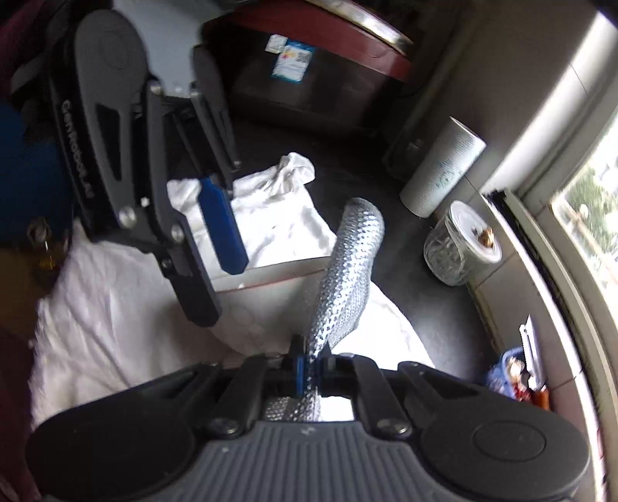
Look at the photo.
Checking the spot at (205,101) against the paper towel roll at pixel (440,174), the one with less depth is the spot at (205,101).
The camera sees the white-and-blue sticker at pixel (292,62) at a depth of 14 in.
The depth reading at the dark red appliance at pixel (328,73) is 15 in.
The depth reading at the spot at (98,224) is 3 in.
